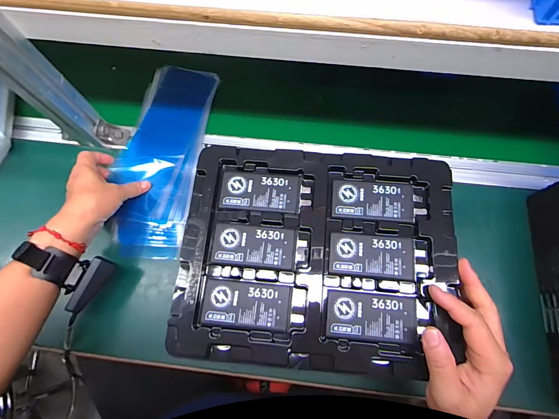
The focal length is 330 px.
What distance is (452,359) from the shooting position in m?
0.271

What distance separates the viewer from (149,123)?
52.2 cm

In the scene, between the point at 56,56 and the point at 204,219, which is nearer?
the point at 204,219

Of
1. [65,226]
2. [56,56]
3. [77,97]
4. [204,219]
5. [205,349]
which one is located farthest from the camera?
[56,56]

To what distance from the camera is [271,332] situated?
30.9 cm

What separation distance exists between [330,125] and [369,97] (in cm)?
9.9

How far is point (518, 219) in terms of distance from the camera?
1.545 ft

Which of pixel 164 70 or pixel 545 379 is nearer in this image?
pixel 545 379

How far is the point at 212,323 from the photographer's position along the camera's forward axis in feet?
1.020

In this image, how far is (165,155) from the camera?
19.89 inches

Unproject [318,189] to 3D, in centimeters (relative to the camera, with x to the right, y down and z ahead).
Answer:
(4.2, -2.1, 35.0)

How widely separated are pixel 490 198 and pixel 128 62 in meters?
0.628

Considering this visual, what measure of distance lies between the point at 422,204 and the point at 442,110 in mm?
386

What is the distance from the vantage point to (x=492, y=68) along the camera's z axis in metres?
0.523

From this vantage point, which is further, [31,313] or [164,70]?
[164,70]

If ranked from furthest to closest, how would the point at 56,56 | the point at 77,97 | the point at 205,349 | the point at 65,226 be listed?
the point at 56,56 → the point at 77,97 → the point at 65,226 → the point at 205,349

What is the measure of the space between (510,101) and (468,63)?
9.4cm

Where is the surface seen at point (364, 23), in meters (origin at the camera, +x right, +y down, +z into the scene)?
(0.079, -0.172, 0.302)

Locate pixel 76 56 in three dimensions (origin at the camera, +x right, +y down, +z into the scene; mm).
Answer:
(-330, -250, 538)

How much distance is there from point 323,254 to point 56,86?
1.286 feet

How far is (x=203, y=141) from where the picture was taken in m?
0.520

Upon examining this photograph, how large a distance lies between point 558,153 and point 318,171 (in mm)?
419

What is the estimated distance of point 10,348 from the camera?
0.334 metres
